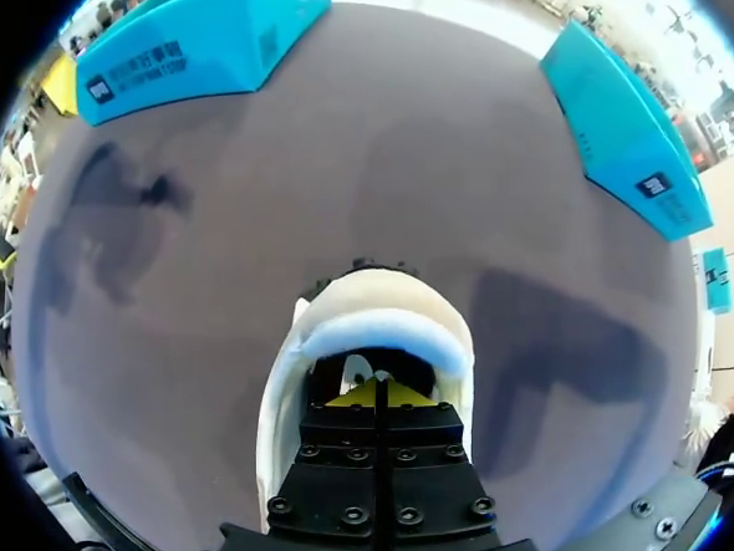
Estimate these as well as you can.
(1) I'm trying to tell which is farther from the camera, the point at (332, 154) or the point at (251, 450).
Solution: point at (332, 154)
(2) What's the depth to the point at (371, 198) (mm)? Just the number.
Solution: 195
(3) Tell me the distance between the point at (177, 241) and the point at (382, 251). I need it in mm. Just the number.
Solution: 169
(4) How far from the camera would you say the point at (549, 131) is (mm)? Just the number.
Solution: 245
